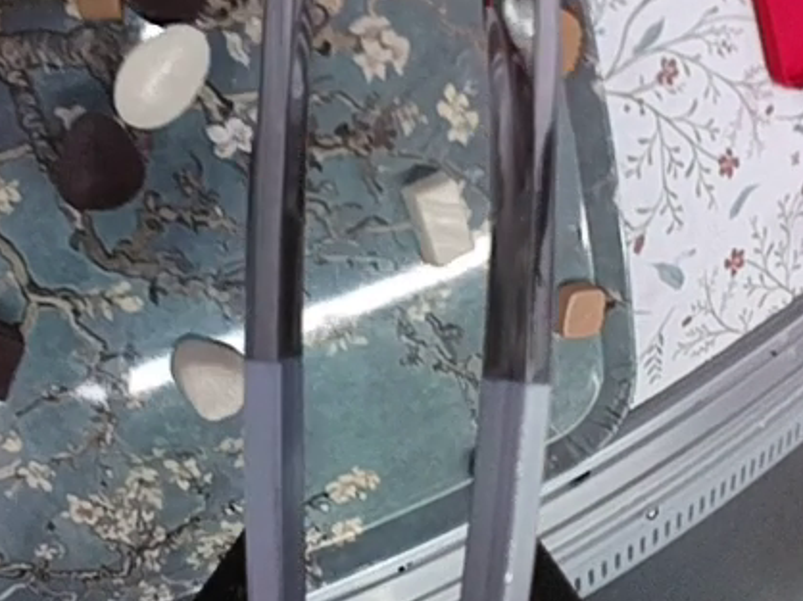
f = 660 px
- In which vertical direction, as seen in the image, should the gripper move to get closer to the chocolate seen at 102,168?
- Up
- As pictured, are the gripper fingers to the left or the right of the chocolate seen at 102,168?
- Right
